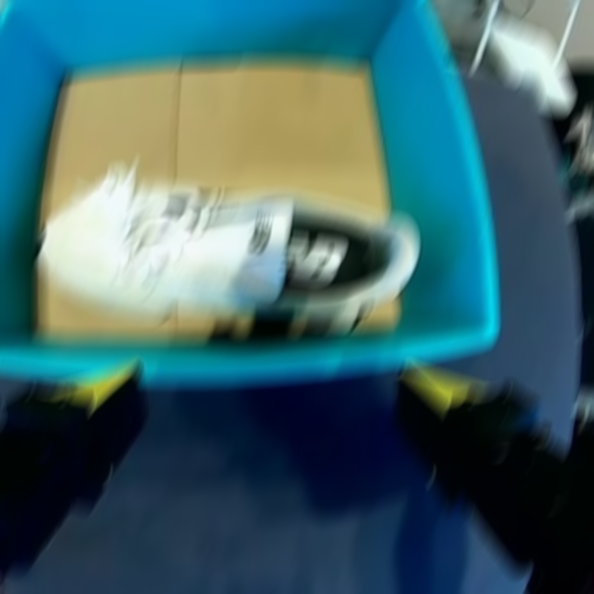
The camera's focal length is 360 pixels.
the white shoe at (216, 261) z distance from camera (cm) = 21.5
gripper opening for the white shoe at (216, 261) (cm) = 7.4
